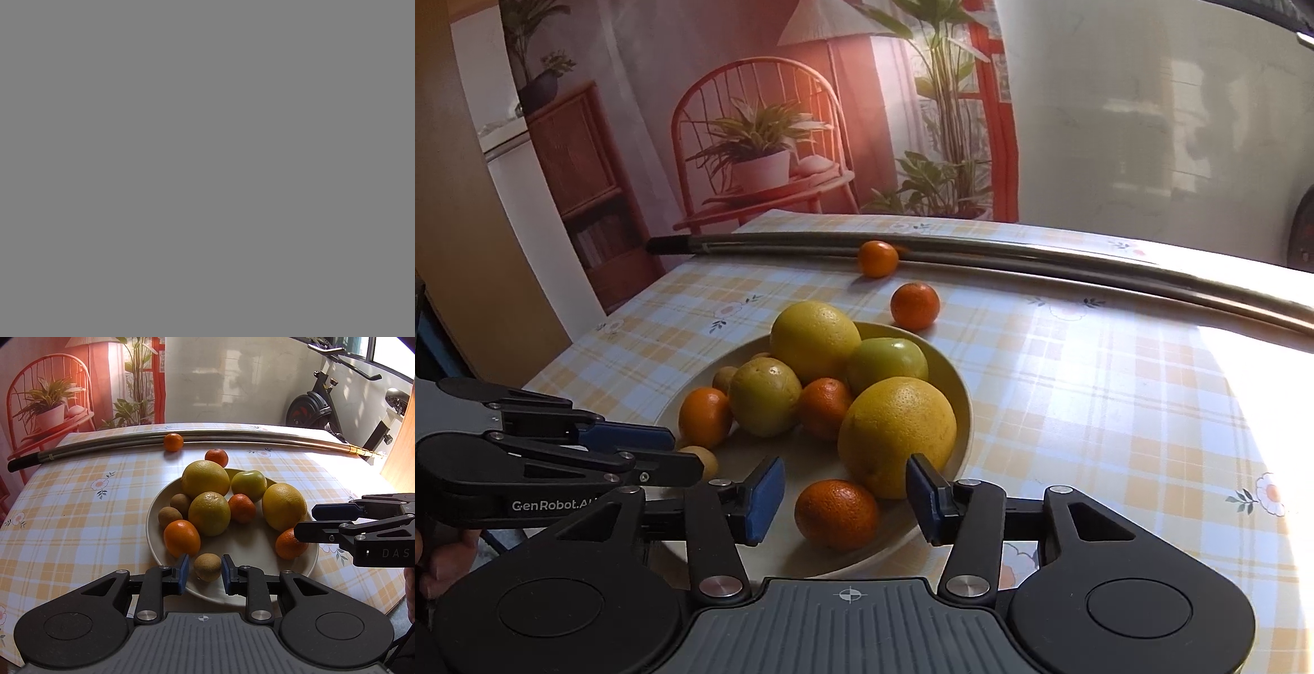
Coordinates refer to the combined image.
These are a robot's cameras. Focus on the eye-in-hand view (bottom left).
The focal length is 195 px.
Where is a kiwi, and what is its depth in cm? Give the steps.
Location: (207, 567)
Edge pixels: (206, 582), (207, 552)
Span in the image = sqrt((207 - 206)^2 + (582 - 552)^2) = 30 px
Actual span ≈ 2.5 cm
Distance from the camera = focal length * actual span / span in the image = 195 * 2.5 / 30 = 16.2 cm
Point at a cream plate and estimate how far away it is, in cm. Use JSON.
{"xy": [152, 534], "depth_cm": 19.4}
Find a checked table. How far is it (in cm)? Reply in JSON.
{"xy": [78, 505], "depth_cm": 24.3}
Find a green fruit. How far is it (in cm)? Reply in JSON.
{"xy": [249, 485], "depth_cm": 23.2}
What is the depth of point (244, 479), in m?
0.235
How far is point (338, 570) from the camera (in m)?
0.191
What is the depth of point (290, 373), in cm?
114.9
